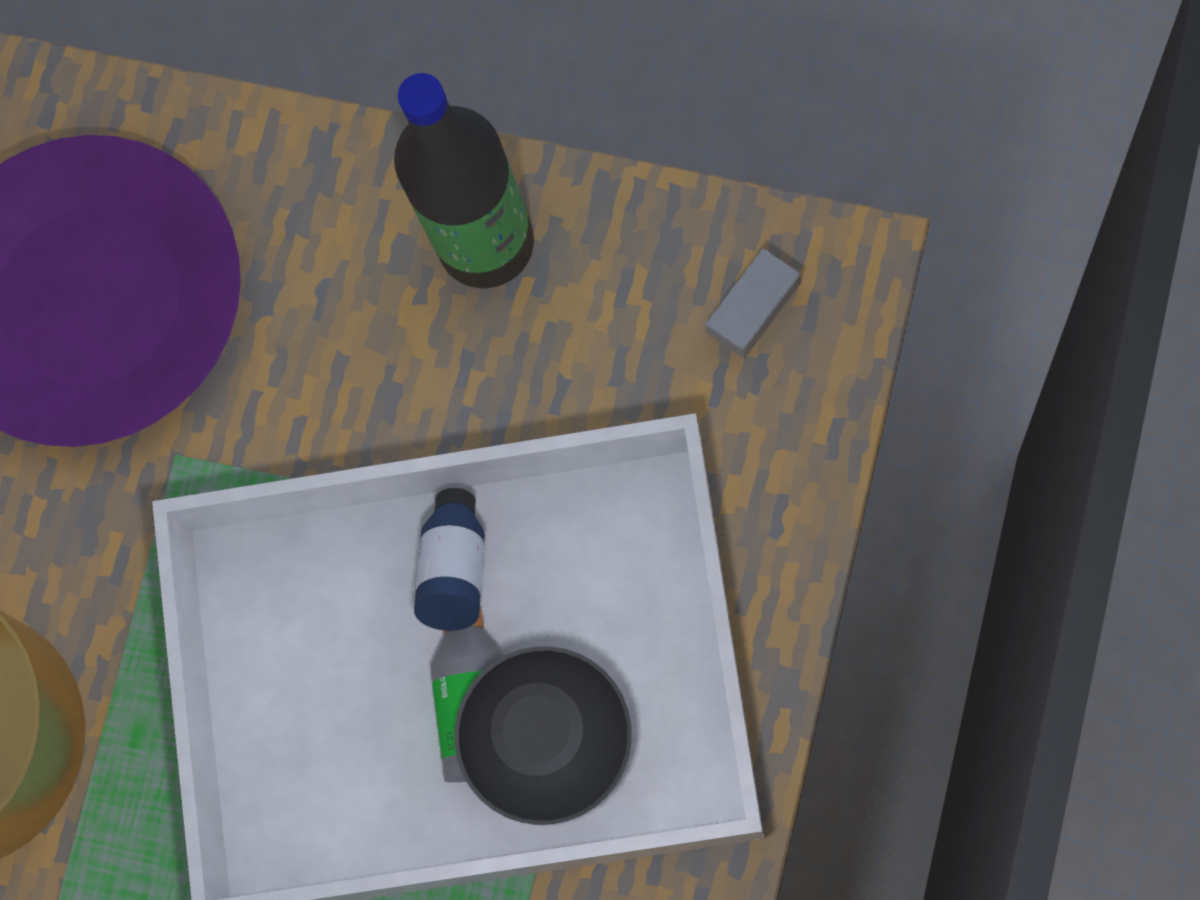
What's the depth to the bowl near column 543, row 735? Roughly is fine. The bowl near column 543, row 735 sits about 1.7 m away.
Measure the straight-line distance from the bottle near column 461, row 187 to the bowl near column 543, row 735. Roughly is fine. Estimated: 0.4 m.
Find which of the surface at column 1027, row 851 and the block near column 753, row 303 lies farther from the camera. The block near column 753, row 303 is the more distant one.
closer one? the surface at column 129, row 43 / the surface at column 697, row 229 Closer: the surface at column 697, row 229
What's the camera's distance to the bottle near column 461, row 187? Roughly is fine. Approximately 1.6 m.
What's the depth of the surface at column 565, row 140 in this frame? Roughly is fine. The surface at column 565, row 140 sits about 2.6 m away.
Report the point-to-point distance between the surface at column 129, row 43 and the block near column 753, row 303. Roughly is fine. Close to 1.2 m.
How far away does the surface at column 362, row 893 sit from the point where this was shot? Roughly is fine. 1.6 m or so.
